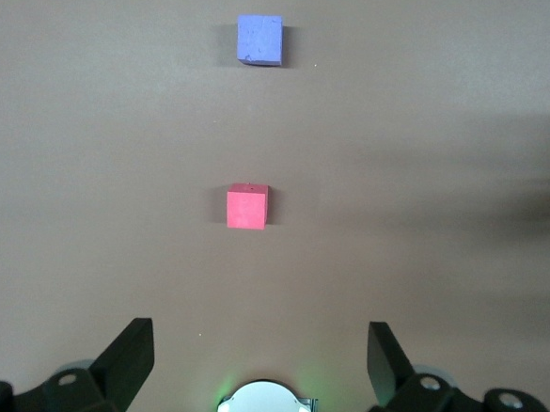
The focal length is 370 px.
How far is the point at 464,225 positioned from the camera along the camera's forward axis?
62.5cm

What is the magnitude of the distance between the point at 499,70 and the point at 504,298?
404mm

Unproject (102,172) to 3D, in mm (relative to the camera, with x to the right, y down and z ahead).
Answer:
(-297, -57, 631)

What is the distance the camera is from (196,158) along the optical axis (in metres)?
0.62

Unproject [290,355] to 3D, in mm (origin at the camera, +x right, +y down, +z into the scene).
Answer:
(32, 292, 713)

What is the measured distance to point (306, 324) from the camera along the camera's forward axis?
0.69 meters

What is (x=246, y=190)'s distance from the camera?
1.910ft

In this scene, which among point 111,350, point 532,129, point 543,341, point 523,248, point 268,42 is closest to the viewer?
point 111,350

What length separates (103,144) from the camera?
618 millimetres

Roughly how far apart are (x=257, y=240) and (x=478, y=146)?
1.325 feet

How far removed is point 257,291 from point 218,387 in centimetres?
23.4

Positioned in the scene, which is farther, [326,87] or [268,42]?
[326,87]

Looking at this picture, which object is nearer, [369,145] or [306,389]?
[369,145]

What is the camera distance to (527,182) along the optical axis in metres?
0.60

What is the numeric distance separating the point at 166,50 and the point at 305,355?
59.9 cm

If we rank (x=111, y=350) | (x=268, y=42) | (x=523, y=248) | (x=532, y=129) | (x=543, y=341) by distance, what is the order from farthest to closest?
(x=543, y=341) > (x=523, y=248) > (x=532, y=129) > (x=268, y=42) > (x=111, y=350)

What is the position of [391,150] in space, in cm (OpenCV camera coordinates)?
(19.3, -9.1, 59.7)

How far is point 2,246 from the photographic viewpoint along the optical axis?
0.68 m

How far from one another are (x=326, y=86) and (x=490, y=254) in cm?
41.4

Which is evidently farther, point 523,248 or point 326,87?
point 523,248

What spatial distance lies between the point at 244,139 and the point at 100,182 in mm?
265

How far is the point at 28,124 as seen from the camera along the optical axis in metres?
0.61

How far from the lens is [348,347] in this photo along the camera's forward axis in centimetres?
70.2
